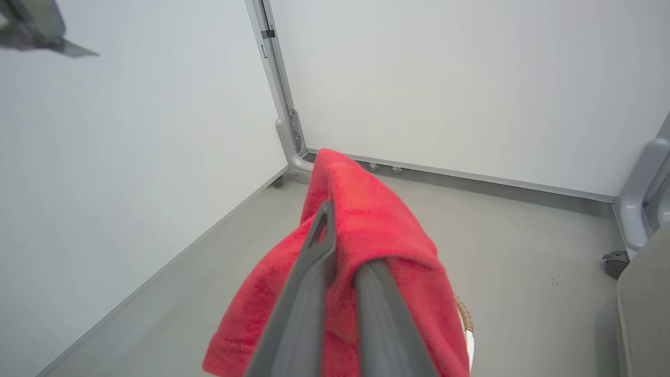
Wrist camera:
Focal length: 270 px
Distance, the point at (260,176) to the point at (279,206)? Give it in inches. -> Best guess: 5.0 in.
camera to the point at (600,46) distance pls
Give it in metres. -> The depth is 0.485 m.
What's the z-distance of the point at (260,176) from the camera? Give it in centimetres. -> It's about 85.5 cm away.
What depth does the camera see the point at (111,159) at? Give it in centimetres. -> Approximately 50.3 cm.
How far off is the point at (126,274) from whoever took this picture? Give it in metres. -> Approximately 0.573 m.
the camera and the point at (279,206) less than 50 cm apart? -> no
